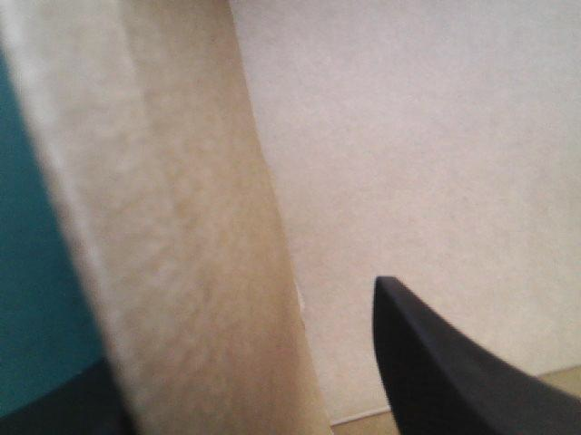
The gap between the jaw tips and the teal-green cover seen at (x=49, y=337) is about 10.2 cm.
